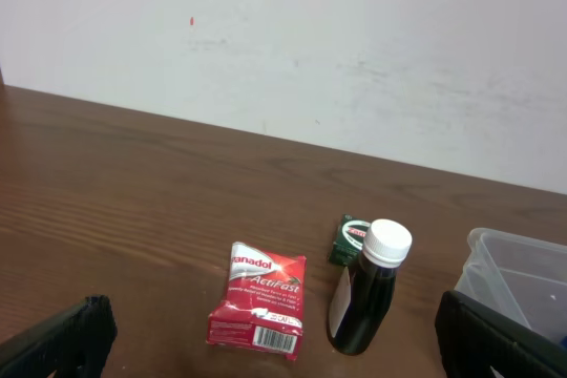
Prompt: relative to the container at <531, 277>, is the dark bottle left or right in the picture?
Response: left

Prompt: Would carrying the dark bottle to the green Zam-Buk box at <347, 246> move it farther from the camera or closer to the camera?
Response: farther

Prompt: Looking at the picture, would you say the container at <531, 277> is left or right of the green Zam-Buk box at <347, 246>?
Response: right

